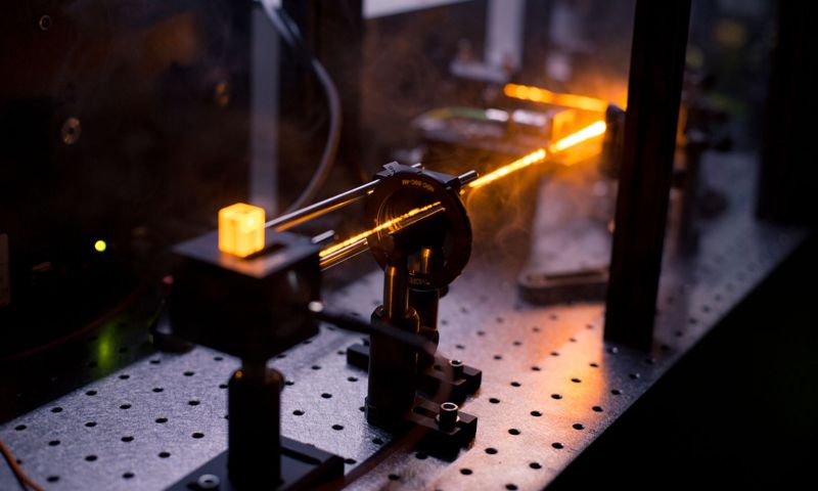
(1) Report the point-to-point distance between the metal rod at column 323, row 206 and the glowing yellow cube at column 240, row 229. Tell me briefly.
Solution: Estimated: 9 cm.
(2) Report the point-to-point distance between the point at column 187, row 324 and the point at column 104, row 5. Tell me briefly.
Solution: Estimated: 29 cm.
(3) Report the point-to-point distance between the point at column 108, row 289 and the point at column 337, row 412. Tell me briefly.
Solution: Estimated: 20 cm.
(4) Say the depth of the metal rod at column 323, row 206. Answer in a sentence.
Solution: That's 74 cm.
